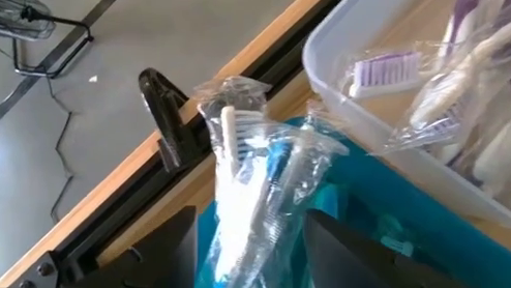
jaw tip to the wrapped blue toothbrush near column 245, row 204 distance ... 2.3cm
